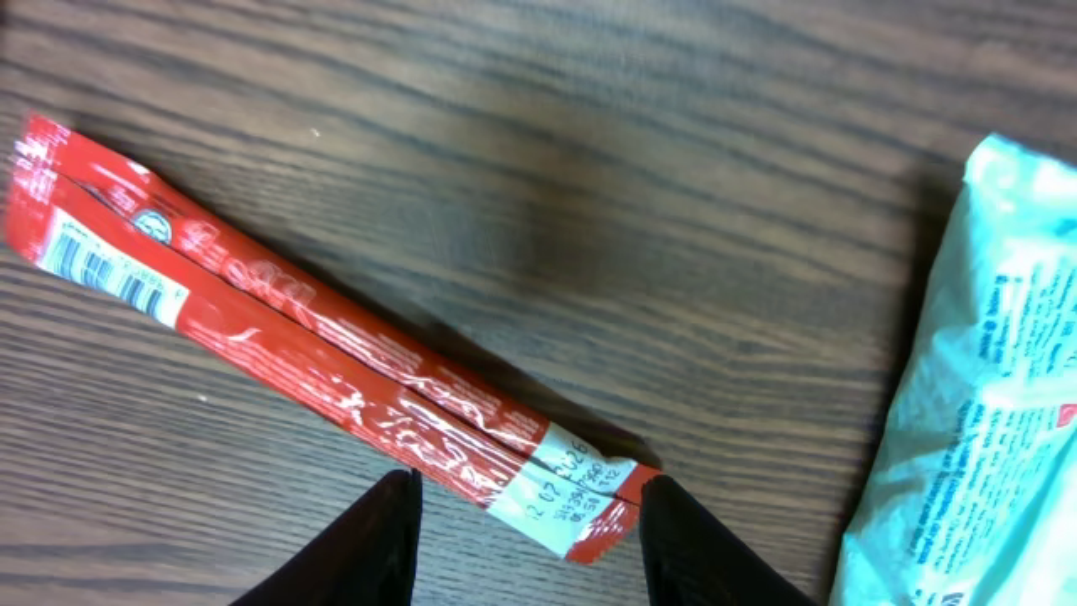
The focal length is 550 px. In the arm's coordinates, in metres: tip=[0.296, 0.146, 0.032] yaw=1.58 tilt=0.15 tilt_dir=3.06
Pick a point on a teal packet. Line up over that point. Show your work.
Teal packet: pixel (960, 539)
Spot straight below the gripper: (531, 410)
Error right in the picture ≈ 0.090 m
Error up in the picture ≈ -0.020 m
Picture right, in the arm's axes = (cos(yaw), sin(yaw)) = (cos(1.58), sin(1.58)) = (-0.009, 1.000)
Picture up, in the arm's axes = (-sin(yaw), cos(yaw)) = (-1.000, -0.009)
Move = error right * picture right + error up * picture up = 0.090 * (-0.009, 1.000) + (-0.020) * (-1.000, -0.009) = (0.019, 0.090) m
Target = tip + move = (0.296, 0.146) + (0.019, 0.090) = (0.315, 0.236) m
Distance to move = sqrt(0.019^2 + 0.090^2) = 0.092 m
Lined up before moving (within 0.02 m)? 0.092 >= 0.02, so no
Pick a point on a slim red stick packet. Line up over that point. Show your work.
Slim red stick packet: pixel (106, 228)
Spot straight below the gripper: (531, 410)
Error right in the picture ≈ -0.092 m
Error up in the picture ≈ 0.042 m
Picture right, in the arm's axes = (cos(yaw), sin(yaw)) = (cos(1.58), sin(1.58)) = (-0.009, 1.000)
Picture up, in the arm's axes = (-sin(yaw), cos(yaw)) = (-1.000, -0.009)
Move = error right * picture right + error up * picture up = -0.092 * (-0.009, 1.000) + 0.042 * (-1.000, -0.009) = (-0.041, -0.092) m
Target = tip + move = (0.296, 0.146) + (-0.041, -0.092) = (0.255, 0.054) m
Distance to move = sqrt((-0.041)^2 + (-0.092)^2) = 0.101 m
Lined up before moving (within 0.02 m)? 0.101 >= 0.02, so no
